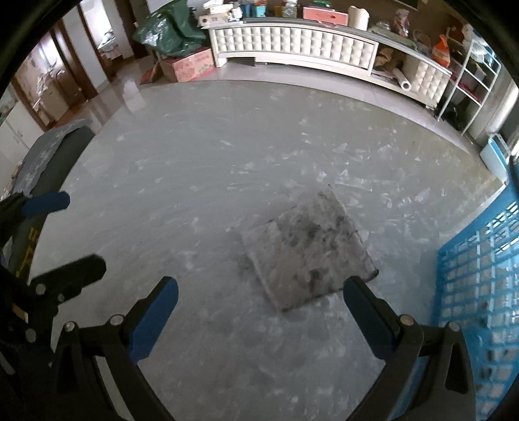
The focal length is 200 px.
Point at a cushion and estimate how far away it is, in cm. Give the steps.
Location: (308, 249)
Endpoints: (284, 210), (328, 294)
Span in the image = √((328 - 284)² + (294 - 210)²) = 95 px
Real span ≈ 7.3 cm
Distance = focal length × real span / span in the image = 200 × 7.3 / 95 = 15.4 cm
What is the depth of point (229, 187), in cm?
17.9
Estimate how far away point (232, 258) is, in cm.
15.2
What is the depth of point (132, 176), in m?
0.199
